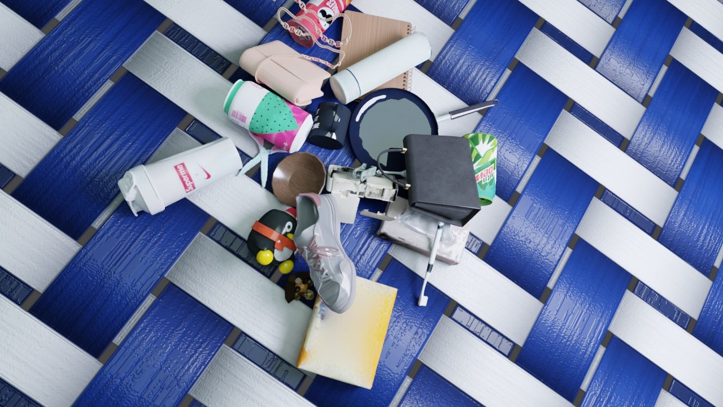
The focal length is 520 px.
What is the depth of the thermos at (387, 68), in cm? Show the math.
Opposite edges: (333, 92), (429, 42)
Real size across the line of sight ≈ 23.3 cm
Size in pixels = √((429 − 333)² + (92 − 42)²) = 108 px
Depth = focal length × real size / size in pixels = 520 × 23.3 / 108 = 112.2 cm
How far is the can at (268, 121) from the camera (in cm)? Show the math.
Opposite edges: (227, 93), (306, 138)
Real size across the line of sight ≈ 18.1 cm
Size in pixels = √((306 − 227)² + (138 − 93)²) = 91 px
Depth = focal length × real size / size in pixels = 520 × 18.1 / 91 = 103.4 cm
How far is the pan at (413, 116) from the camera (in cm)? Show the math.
Opposite edges: (348, 139), (497, 101)
Real size across the line of sight ≈ 33.8 cm
Size in pixels = √((497 − 348)² + (139 − 101)²) = 154 px
Depth = focal length × real size / size in pixels = 520 × 33.8 / 154 = 114.1 cm
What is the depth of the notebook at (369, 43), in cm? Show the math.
Opposite edges: (378, 16), (378, 88)
Real size across the line of sight ≈ 16.2 cm
Size in pixels = 88 − 16 = 72 px
Depth = focal length × real size / size in pixels = 520 × 16.2 / 72 = 117.0 cm
